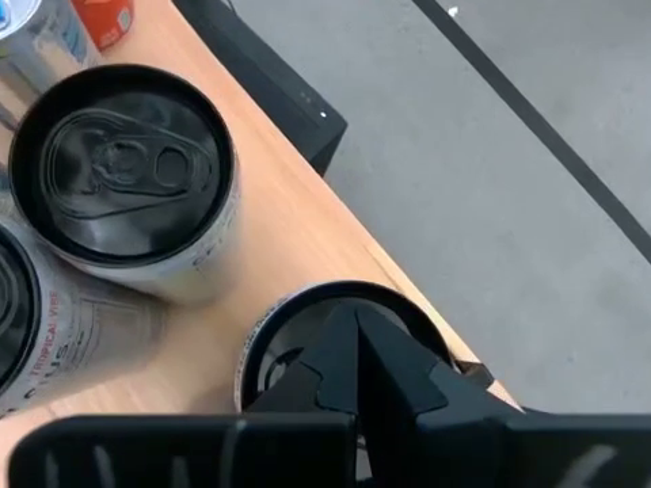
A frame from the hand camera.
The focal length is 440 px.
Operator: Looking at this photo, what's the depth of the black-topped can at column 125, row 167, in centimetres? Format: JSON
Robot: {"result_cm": 11.4}
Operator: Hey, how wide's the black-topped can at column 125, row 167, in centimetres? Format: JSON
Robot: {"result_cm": 5.7}
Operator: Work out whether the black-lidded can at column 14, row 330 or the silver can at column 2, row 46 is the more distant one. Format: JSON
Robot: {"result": "silver can"}
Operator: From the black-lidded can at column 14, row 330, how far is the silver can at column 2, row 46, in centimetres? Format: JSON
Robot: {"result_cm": 9.5}
